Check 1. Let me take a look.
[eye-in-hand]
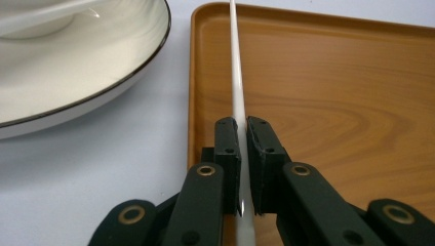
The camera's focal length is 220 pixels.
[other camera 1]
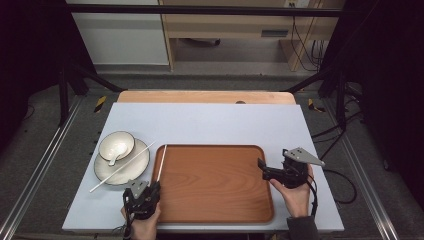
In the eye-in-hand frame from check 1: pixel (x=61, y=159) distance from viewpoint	0.108 metres
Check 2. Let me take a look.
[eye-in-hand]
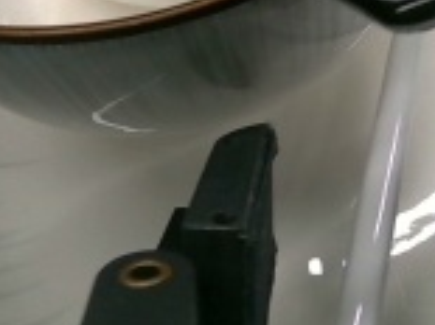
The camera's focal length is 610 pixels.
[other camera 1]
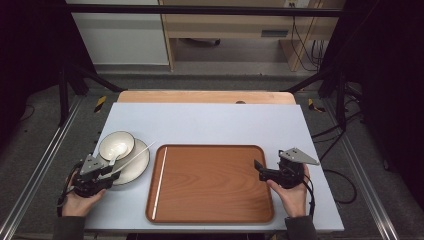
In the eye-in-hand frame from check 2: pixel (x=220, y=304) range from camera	0.074 metres
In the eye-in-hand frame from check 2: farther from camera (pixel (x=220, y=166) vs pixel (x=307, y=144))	Pixel (x=307, y=144)
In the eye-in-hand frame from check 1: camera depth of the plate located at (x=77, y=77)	0.132 metres
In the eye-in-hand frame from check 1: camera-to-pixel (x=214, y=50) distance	0.174 metres
